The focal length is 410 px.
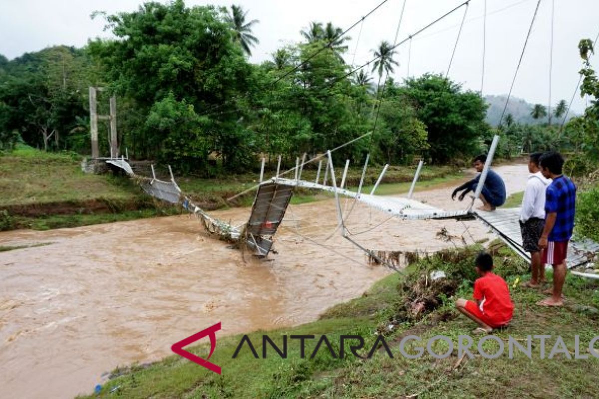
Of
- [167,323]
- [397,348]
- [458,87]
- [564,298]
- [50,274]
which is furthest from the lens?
[458,87]

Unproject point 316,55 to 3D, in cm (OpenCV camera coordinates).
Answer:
(88, -755, 2155)

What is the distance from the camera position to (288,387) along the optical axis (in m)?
3.43

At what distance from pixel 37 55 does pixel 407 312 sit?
50658mm

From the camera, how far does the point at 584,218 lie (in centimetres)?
621

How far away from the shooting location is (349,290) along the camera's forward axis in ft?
27.1

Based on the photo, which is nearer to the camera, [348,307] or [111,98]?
[348,307]

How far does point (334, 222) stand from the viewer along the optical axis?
15242mm

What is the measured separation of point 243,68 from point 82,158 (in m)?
9.65

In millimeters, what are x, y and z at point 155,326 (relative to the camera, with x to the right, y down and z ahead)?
(-2348, 2071, 6703)

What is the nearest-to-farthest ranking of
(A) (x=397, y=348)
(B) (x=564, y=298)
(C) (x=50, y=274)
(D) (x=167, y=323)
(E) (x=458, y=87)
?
(A) (x=397, y=348) → (B) (x=564, y=298) → (D) (x=167, y=323) → (C) (x=50, y=274) → (E) (x=458, y=87)

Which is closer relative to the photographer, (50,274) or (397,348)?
(397,348)

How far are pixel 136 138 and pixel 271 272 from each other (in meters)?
14.5

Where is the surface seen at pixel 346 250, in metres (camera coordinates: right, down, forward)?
(1.28, 1.41, 11.31)

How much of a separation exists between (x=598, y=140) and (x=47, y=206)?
585 inches

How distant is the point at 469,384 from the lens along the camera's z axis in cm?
291

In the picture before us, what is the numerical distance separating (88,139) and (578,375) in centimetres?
2551

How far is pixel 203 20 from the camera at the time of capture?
56.7 feet

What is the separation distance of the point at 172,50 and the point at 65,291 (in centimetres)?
1164

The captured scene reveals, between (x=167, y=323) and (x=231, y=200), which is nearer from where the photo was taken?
(x=167, y=323)

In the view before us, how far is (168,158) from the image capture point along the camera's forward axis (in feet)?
61.6

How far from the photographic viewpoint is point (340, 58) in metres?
27.3

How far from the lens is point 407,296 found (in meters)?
5.30
